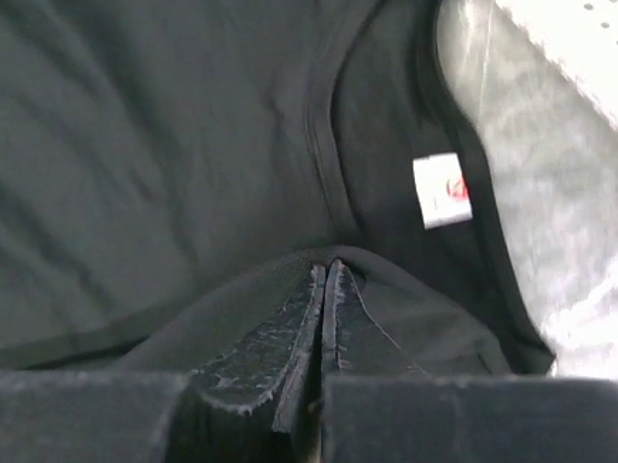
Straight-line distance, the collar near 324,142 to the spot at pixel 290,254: 2.3 inches.
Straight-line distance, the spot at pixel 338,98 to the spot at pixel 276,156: 1.6 inches.
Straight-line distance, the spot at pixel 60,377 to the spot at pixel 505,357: 11.0 inches.
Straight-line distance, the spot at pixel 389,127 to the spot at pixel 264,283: 3.9 inches.
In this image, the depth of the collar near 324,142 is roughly 10.7 inches.
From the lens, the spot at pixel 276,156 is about 10.9 inches away.
